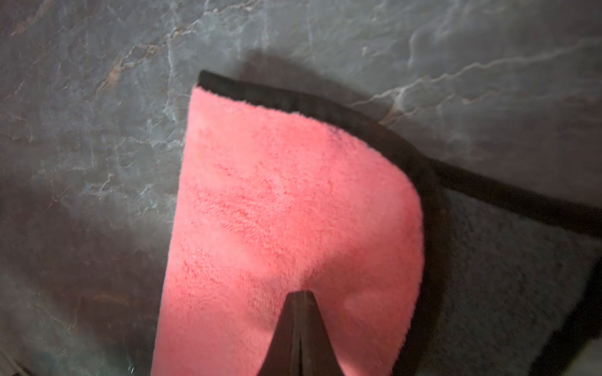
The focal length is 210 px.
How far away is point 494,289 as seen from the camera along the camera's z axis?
0.08 metres

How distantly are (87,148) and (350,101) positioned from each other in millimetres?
229

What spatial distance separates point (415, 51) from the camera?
0.270ft

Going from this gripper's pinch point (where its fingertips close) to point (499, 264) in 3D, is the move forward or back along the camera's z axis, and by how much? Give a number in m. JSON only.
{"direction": "back", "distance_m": 0.018}

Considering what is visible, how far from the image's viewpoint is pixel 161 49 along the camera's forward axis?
0.14 metres

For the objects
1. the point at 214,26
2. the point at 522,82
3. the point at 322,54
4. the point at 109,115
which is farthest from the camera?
the point at 109,115

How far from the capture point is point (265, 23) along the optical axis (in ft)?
0.35

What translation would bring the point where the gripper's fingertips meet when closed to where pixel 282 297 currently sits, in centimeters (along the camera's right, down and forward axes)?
(-0.8, 0.2, 1.1)

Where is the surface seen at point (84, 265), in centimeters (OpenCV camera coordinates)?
(-20.9, 7.3, 20.6)

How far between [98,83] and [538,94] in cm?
26.6

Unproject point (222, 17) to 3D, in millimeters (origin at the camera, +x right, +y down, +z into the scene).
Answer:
(-42, -87, 117)

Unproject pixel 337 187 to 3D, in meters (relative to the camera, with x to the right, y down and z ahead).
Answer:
(0.018, 0.001, 0.097)

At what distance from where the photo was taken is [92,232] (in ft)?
0.64

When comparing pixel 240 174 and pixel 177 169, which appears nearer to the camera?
pixel 240 174

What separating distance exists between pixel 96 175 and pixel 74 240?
0.259 ft

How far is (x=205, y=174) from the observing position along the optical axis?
0.12m

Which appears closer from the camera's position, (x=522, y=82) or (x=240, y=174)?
(x=522, y=82)

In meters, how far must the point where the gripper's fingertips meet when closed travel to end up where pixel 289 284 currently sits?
0.01

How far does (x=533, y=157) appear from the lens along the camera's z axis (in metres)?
0.07

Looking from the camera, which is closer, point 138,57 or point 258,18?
point 258,18

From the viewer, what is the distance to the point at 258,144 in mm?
109

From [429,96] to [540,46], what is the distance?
0.03 meters

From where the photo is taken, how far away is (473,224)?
0.261 feet

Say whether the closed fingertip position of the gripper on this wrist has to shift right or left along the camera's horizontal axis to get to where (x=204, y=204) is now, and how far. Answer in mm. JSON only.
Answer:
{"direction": "left", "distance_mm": 54}

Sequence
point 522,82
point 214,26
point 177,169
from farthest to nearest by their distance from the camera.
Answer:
point 177,169, point 214,26, point 522,82

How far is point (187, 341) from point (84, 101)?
0.660 feet

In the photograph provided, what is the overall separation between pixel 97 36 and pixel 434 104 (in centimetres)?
24.0
